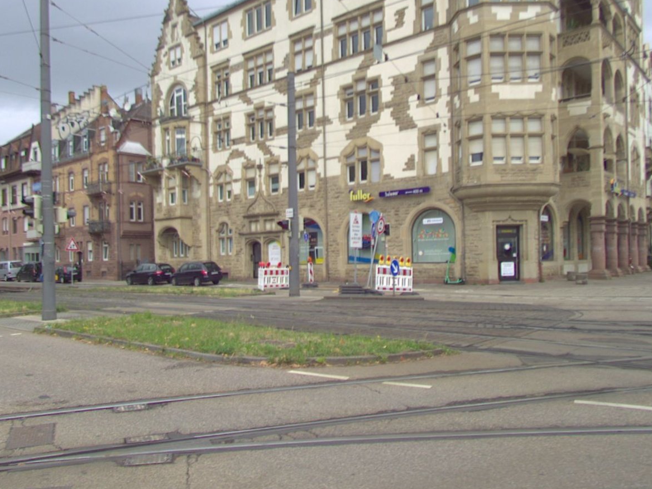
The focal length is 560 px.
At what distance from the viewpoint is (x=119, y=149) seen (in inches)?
1897

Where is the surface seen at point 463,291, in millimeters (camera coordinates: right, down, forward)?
(5769, 1956, 24039)

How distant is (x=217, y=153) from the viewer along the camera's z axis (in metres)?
39.2

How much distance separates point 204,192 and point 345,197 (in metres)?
12.5

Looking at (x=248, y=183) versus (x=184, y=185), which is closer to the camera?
(x=248, y=183)

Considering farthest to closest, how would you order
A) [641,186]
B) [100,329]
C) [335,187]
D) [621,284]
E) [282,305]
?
[641,186]
[335,187]
[621,284]
[282,305]
[100,329]

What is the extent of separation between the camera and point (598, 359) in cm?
808

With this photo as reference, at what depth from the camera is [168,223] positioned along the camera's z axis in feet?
134

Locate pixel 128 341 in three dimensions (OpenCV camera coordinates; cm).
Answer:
(-351, 167, 966)

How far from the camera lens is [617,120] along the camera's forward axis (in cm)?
3183

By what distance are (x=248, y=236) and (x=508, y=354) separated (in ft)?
98.1

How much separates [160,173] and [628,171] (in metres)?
30.7

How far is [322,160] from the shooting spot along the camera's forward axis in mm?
33166

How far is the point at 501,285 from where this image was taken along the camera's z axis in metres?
26.1

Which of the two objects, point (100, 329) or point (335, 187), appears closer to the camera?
point (100, 329)

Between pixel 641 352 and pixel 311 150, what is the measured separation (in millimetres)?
26633

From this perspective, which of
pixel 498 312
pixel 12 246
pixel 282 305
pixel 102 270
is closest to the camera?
pixel 498 312

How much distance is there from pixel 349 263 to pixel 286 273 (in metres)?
4.82

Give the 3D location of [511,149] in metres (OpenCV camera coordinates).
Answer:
(8.41, -4.20, 26.21)

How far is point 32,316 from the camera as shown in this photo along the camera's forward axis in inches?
614

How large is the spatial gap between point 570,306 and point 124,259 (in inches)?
1603

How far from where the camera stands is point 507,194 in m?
26.1

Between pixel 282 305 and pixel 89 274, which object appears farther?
pixel 89 274
